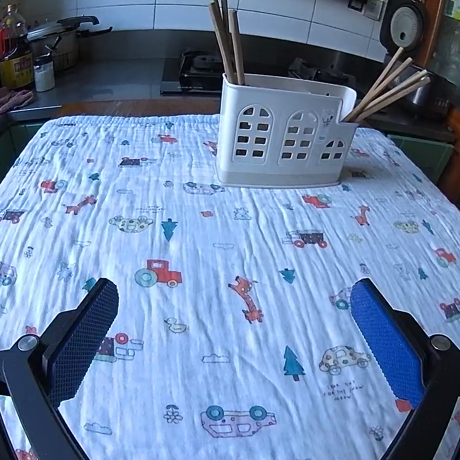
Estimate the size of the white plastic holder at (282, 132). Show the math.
True size ~ 15.7 cm
Edge pixels: (282, 188), (292, 78)
Size in the image = sqrt((292 - 282)**2 + (188 - 78)**2) = 110 px
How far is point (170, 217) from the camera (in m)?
0.332
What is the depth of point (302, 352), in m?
0.221
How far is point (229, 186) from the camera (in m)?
0.399
